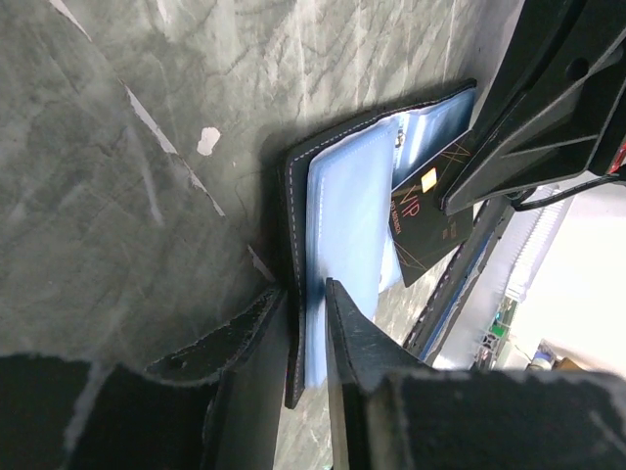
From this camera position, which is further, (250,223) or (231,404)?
(250,223)

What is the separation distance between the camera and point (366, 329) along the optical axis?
9.5 cm

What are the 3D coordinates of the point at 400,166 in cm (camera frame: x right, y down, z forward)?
(3.7, -2.9, 17.9)

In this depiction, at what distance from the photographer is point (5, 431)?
1.21 inches

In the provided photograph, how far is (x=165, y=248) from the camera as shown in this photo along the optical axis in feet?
0.340

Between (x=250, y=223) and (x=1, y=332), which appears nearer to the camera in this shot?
(x=1, y=332)

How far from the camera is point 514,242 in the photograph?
25.84 inches

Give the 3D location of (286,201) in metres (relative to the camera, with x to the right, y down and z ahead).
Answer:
(-0.008, -0.010, 0.123)

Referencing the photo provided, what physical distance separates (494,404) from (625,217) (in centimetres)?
144.9

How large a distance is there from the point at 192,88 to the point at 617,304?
6.259 ft

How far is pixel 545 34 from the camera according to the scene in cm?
18.0

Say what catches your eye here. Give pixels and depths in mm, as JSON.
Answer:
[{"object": "card holder", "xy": [348, 215], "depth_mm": 150}, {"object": "tabletop", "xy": [55, 196], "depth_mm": 78}, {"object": "black credit card", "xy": [427, 221], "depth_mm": 213}]

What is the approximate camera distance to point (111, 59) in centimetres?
7.7

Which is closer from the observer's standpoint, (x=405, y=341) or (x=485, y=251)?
(x=405, y=341)

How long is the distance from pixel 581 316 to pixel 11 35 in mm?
2141

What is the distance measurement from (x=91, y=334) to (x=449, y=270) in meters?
0.306

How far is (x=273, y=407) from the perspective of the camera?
0.121m

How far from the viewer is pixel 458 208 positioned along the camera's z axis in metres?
0.210
